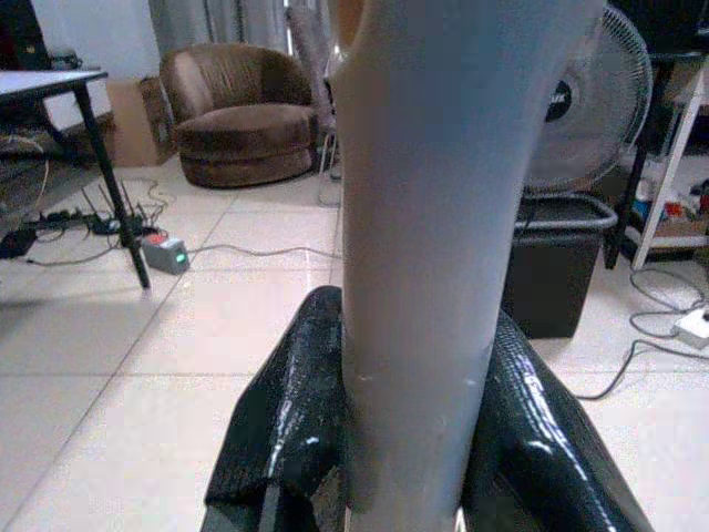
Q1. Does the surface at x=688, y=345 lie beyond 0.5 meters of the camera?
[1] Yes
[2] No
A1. [1] Yes

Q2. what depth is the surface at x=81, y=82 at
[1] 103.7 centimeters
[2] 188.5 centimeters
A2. [1] 103.7 centimeters

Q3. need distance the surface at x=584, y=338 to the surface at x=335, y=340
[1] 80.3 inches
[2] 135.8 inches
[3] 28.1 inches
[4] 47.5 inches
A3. [4] 47.5 inches

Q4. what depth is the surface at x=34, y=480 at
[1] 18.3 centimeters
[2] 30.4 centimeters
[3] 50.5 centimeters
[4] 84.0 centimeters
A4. [4] 84.0 centimeters

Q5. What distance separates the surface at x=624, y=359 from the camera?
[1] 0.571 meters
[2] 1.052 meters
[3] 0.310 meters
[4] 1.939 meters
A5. [2] 1.052 meters

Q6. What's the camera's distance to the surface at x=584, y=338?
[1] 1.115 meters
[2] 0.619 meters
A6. [1] 1.115 meters

